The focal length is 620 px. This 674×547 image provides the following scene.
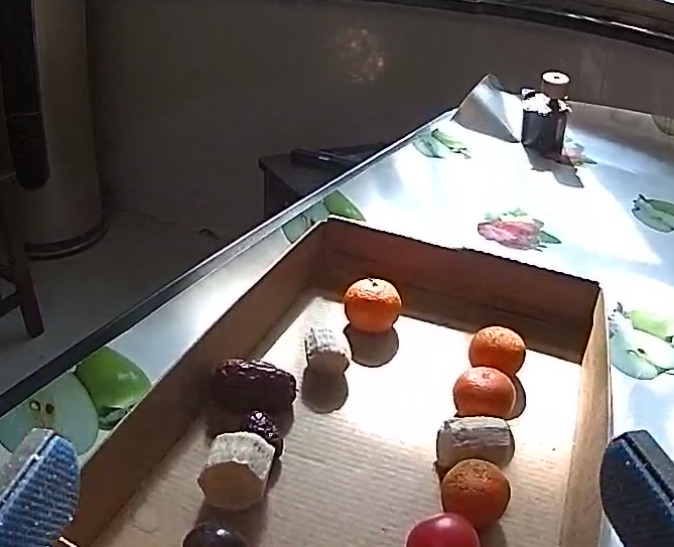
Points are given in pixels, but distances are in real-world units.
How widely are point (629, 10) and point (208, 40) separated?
3.856 ft

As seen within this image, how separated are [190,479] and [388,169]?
38.6cm

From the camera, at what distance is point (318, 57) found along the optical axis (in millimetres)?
1582

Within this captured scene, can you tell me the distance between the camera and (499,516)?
0.250 meters

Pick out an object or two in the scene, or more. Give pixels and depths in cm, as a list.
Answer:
- box (586, 411): 31.4 cm

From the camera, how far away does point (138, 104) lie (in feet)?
6.348

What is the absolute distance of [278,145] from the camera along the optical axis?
1759 millimetres

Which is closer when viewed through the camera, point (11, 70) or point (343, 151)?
point (343, 151)

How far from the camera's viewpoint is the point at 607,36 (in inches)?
48.05

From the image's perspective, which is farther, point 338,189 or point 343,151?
point 343,151

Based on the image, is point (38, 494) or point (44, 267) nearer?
point (38, 494)

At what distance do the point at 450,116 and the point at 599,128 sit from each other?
7.95 inches

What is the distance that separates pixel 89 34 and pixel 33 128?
449mm

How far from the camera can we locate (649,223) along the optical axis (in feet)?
1.857

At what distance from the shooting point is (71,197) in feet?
6.236

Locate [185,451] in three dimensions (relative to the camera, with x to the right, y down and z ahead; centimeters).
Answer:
(-7.5, 8.9, 29.3)

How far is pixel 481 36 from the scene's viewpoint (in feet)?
4.479

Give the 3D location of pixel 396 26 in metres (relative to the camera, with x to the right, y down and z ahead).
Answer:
(0.148, -0.613, 1.453)
